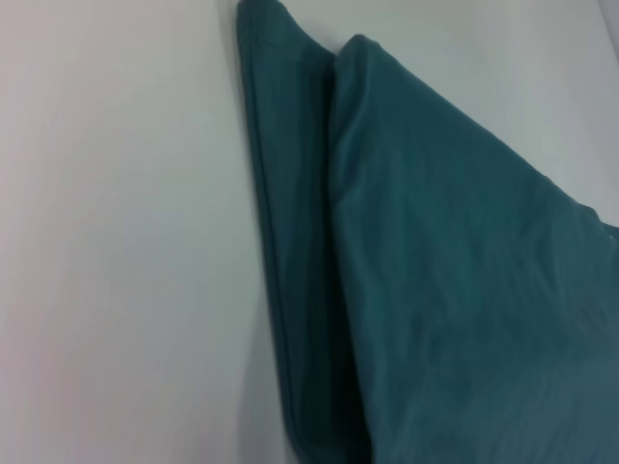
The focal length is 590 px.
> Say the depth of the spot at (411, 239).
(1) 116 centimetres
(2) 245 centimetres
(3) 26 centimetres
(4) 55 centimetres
3
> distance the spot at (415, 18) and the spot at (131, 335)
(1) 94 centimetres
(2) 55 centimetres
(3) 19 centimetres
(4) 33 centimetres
4
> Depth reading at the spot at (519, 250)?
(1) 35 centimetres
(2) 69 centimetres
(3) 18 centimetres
1
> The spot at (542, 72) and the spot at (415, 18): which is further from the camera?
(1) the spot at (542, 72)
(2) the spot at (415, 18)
1
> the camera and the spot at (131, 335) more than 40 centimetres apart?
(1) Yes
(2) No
2
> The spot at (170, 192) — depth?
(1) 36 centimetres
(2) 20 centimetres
2
